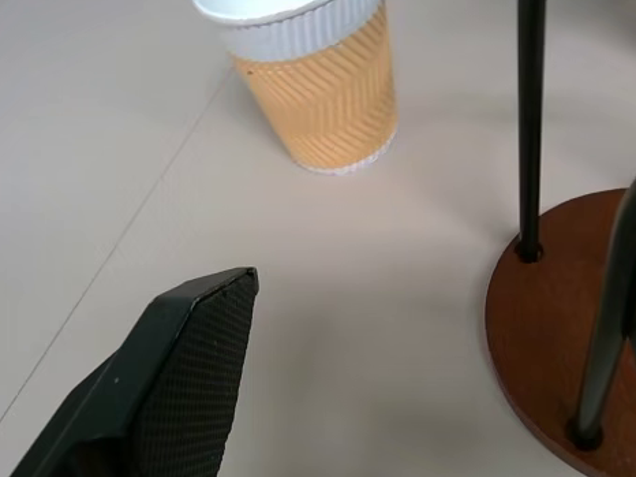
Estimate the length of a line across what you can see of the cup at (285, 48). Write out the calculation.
Real span ≈ 6.3 cm
Edge pixels: (230, 53), (388, 39)
Span in pixels = √((388 − 230)² + (53 − 39)²) = 159 px
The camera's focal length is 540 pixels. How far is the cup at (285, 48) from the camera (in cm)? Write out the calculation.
Distance from the camera = focal length × real span ÷ span in pixels = 540 × 6.3 ÷ 159 = 21.4 cm
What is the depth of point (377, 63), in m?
0.223
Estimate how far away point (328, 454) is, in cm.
17.1
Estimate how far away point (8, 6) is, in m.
0.458
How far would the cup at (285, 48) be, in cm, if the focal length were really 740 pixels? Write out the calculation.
Distance from the camera = focal length × real span ÷ span in pixels = 740 × 6.3 ÷ 159 = 29.3 cm
